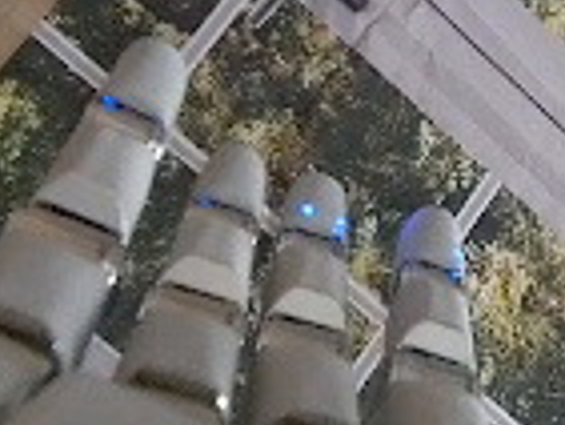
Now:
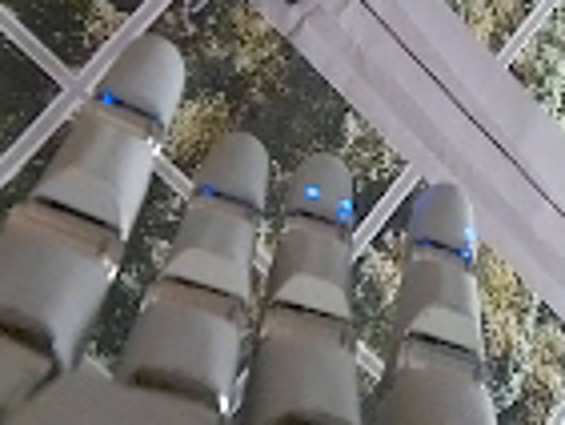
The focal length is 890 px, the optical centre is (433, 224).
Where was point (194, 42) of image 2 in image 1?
[258, 58]
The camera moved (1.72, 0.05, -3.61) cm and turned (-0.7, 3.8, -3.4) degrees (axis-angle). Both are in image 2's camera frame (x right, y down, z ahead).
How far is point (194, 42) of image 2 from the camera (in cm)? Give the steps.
Match in image 1: (258, 58)
Lens distortion: small, but non-square pixels can throw off triangulation
Depth ≈ 60.3 cm
